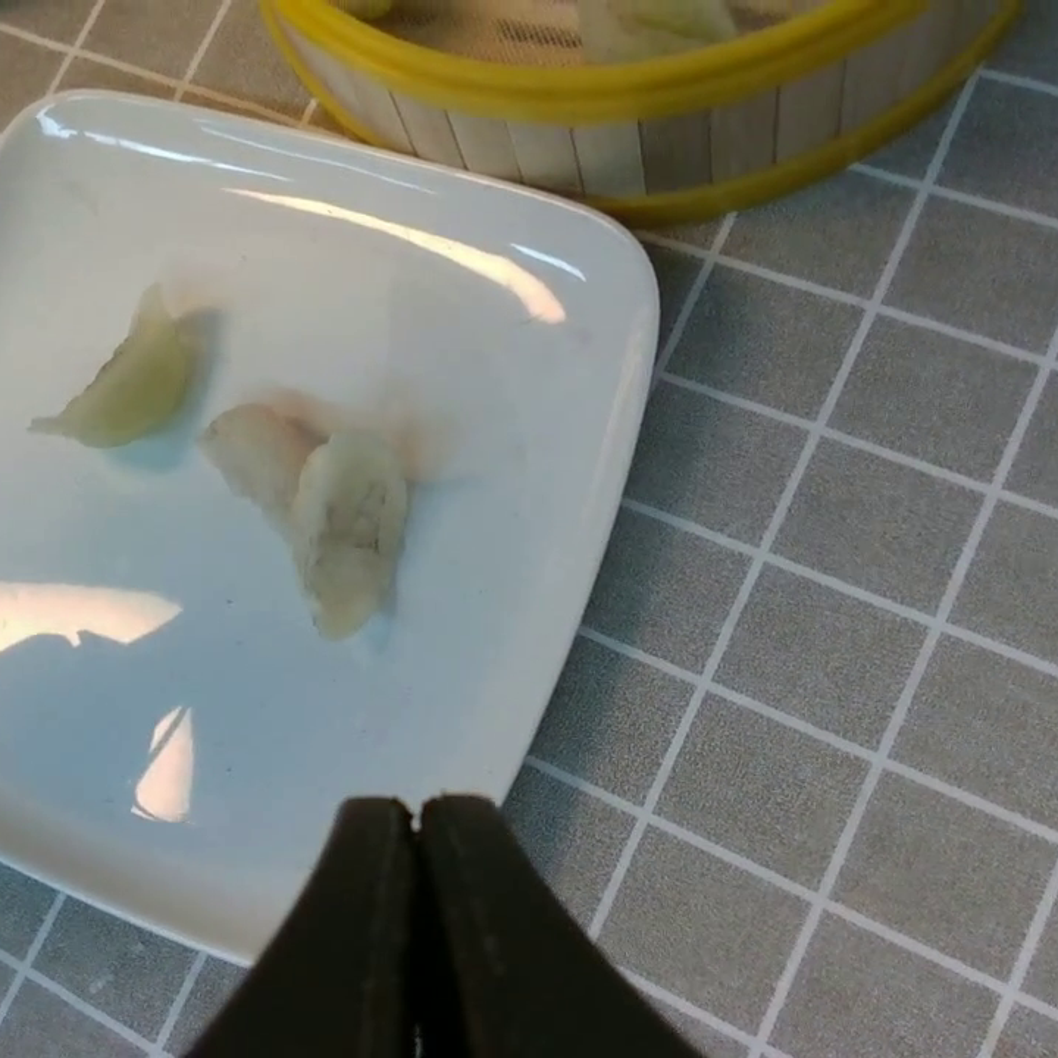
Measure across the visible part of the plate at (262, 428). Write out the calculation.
True span ~ 23.7 cm
Edges: (55, 886), (387, 156)
Apparent span = sqrt((387 - 55)**2 + (886 - 156)**2) = 802 px
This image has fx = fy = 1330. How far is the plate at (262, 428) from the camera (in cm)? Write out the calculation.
Depth = focal length * true span / apparent span = 1330 * 23.7 / 802 = 39.3 cm
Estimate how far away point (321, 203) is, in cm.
42.1
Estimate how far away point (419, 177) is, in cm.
40.2
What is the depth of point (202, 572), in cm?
40.3
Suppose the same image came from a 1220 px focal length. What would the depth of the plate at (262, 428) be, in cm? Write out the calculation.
Depth = focal length * true span / apparent span = 1220 * 23.7 / 802 = 36.1 cm
